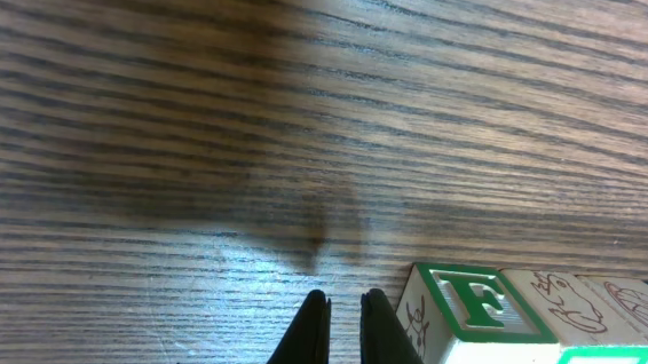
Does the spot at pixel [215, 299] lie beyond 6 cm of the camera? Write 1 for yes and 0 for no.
1
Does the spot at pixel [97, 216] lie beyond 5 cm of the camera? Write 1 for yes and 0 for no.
1
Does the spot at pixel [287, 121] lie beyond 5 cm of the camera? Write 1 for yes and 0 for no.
1
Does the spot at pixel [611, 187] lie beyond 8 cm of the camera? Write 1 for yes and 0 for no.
1
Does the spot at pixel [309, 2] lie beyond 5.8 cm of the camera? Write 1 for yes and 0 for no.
1
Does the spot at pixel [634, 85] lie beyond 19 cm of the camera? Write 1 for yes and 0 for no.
0
